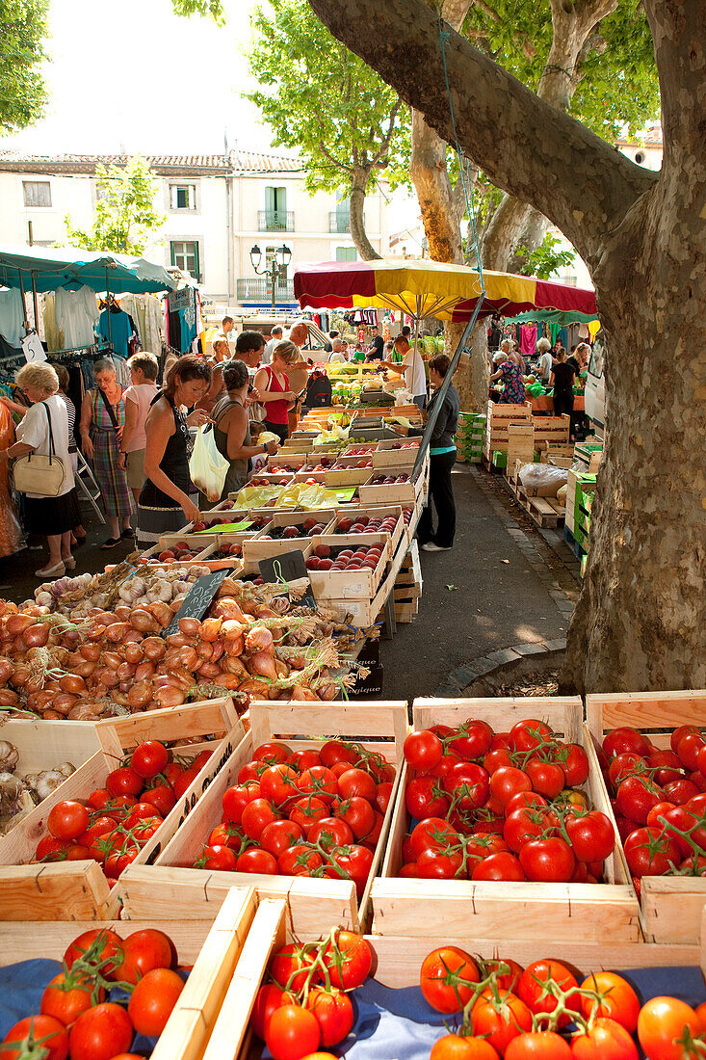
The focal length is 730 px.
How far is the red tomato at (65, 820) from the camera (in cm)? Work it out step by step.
Edge pixels: (47, 820), (89, 820)
Real size ≈ 12.5 cm
Size in the image = 89 - 47 = 42 px
Distance = focal length · real size / size in the image = 730 · 12.5 / 42 = 217.3 cm
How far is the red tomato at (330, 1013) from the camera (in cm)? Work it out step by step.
Edge pixels: (330, 987), (330, 1046)
Real size ≈ 12.1 cm
Size in the image = 1046 - 987 = 59 px
Distance = focal length · real size / size in the image = 730 · 12.1 / 59 = 149.7 cm
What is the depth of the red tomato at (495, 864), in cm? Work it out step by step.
Edge pixels: (471, 875), (525, 875)
Real size ≈ 13.3 cm
Size in the image = 525 - 471 = 54 px
Distance = focal length · real size / size in the image = 730 · 13.3 / 54 = 179.8 cm
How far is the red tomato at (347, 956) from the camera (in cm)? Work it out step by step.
Edge pixels: (345, 930), (345, 990)
Real size ≈ 13.2 cm
Size in the image = 990 - 930 = 60 px
Distance = focal length · real size / size in the image = 730 · 13.2 / 60 = 160.6 cm
